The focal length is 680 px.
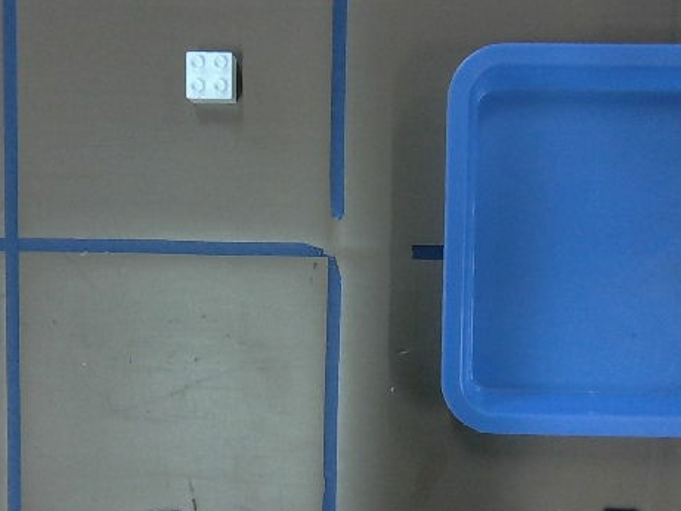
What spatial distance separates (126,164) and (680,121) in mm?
401

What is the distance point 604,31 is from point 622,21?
0.014 meters

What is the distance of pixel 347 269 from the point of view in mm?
504

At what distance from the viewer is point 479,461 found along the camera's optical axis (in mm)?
507

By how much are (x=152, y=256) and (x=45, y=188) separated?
94mm

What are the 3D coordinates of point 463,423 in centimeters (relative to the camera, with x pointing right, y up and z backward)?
(9.1, -12.4, -50.5)

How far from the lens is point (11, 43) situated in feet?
1.658

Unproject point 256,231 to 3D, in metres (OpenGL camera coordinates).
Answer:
(-0.062, 0.018, -0.506)

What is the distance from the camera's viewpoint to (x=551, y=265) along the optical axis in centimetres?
49.7

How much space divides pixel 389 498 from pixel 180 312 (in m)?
0.210

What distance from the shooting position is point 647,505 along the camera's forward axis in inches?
19.87

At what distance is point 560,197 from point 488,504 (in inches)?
9.21

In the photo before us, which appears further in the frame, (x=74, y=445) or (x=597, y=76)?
(x=74, y=445)

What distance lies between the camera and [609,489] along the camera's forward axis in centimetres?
50.5

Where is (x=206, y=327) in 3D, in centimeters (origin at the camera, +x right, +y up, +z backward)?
(-10.0, -5.4, -51.0)

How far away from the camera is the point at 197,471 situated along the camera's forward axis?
20.30 inches

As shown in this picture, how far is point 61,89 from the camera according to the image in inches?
19.91

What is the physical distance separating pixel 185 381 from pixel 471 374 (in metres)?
0.213

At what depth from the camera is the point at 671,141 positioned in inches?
19.28
